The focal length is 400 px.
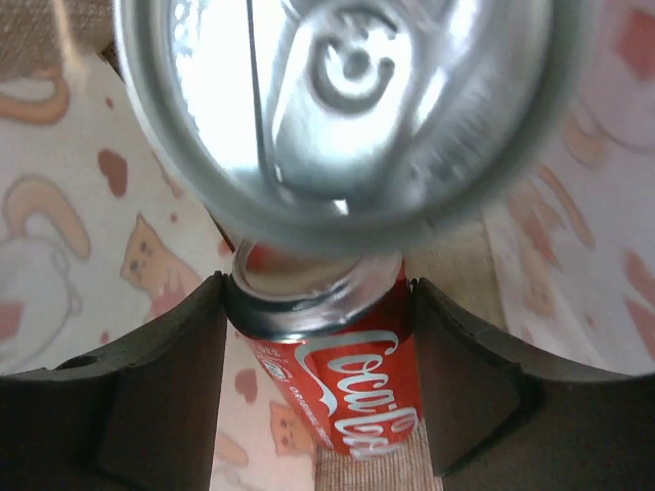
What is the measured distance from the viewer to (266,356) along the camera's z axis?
0.426 feet

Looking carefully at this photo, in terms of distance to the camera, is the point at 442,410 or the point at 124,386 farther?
the point at 442,410

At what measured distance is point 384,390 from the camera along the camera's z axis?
0.14 meters

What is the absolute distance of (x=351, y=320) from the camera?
0.387 ft

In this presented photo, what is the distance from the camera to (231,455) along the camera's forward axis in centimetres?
15.5

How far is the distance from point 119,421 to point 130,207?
9.0 cm

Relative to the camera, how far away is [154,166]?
5.97 inches

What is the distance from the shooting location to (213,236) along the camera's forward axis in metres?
0.18

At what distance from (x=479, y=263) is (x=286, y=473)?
130 millimetres

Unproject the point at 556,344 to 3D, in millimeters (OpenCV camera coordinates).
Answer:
(102, 43, 176)

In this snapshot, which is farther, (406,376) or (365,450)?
(365,450)

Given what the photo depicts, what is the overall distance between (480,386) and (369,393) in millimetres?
65

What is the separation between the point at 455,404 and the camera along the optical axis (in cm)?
9.6

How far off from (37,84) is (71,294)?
57mm

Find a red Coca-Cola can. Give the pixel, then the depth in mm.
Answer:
(348, 393), 138 mm

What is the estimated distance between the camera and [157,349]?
0.274 feet

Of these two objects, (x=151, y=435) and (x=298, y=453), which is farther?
(x=298, y=453)

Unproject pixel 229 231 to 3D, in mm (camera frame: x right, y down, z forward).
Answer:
(-45, -7, 184)
